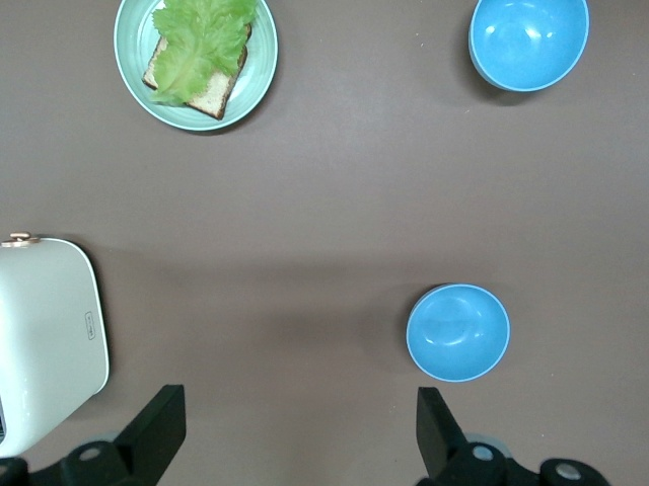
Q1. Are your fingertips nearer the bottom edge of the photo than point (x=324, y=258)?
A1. yes

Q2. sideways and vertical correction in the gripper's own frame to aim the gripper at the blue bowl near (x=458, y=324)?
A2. right by 19.4 cm, down by 8.0 cm

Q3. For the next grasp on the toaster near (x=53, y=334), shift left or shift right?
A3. left

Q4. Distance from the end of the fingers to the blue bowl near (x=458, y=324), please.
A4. 43.5 cm

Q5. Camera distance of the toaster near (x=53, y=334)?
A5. 44.8 cm

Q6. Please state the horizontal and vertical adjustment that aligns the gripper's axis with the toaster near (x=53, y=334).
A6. left by 30.6 cm, down by 6.3 cm

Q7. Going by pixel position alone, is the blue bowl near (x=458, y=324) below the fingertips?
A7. no

